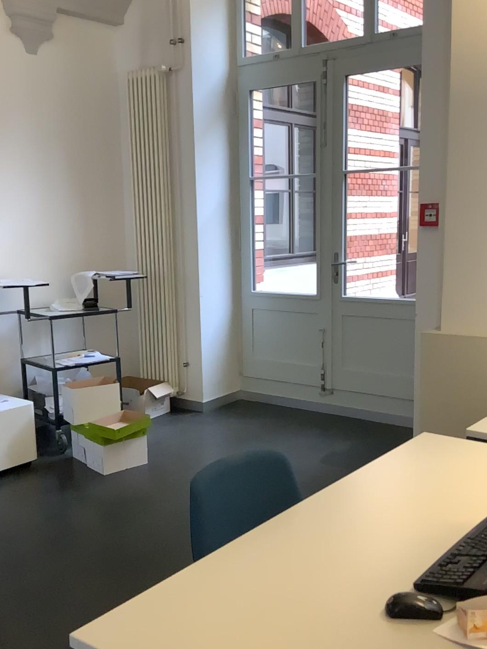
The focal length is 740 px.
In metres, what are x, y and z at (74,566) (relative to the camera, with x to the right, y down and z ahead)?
(-0.74, 1.06, 3.23)

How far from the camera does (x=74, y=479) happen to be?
4345 mm

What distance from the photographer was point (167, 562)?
3.29 m

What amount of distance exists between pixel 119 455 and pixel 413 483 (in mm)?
2618

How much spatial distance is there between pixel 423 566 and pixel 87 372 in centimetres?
341

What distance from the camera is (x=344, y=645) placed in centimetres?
135

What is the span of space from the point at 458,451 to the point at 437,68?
8.71ft

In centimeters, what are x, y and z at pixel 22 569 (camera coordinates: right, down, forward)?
(-96, 107, 321)

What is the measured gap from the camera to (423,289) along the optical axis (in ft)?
14.3

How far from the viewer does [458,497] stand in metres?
2.02

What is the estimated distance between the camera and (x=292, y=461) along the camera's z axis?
4.68 m

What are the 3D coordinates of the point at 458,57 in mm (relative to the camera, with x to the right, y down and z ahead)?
(937, -1164, 3205)

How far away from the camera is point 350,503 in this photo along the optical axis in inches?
79.4

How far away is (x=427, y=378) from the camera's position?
3489 millimetres

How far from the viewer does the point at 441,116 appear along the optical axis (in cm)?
416
